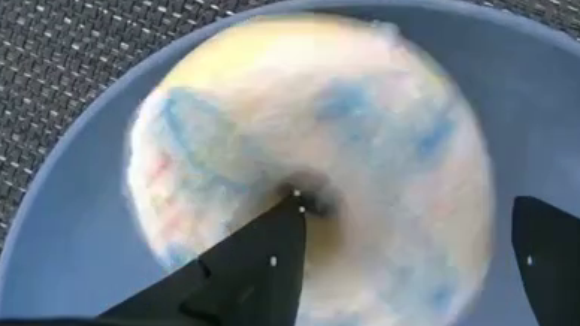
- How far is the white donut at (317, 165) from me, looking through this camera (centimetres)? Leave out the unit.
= 9.9
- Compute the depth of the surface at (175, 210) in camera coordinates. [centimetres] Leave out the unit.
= 10.9
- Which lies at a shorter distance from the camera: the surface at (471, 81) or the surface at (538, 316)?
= surface at (538, 316)
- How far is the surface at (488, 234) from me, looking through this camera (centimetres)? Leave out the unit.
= 10.2
